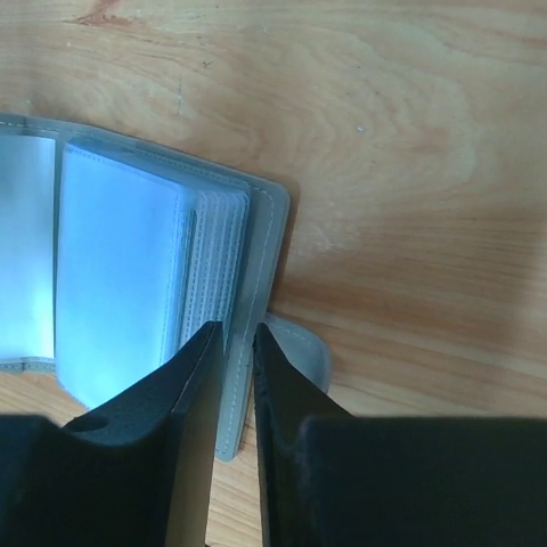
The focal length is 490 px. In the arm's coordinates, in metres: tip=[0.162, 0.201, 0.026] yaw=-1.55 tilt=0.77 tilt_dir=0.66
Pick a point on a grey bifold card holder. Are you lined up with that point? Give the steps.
Grey bifold card holder: pixel (96, 242)
Going straight down, the gripper lands at: (247, 326)
Offset right in the image ≈ -0.050 m
Offset up in the image ≈ 0.025 m
Image right, in the arm's axes = (cos(yaw), sin(yaw)) = (cos(-1.55), sin(-1.55)) = (0.021, -1.000)
Image up, in the arm's axes = (-sin(yaw), cos(yaw)) = (1.000, 0.021)
Move = offset right × image right + offset up × image up = -0.050 × (0.021, -1.000) + 0.025 × (1.000, 0.021) = (0.024, 0.051) m
Goal = tip + move = (0.162, 0.201) + (0.024, 0.051) = (0.186, 0.252) m
Distance to move = √(0.024² + 0.051²) = 0.056 m
Lined up (within 0.02 m)? 0.056 ≥ 0.02, so no
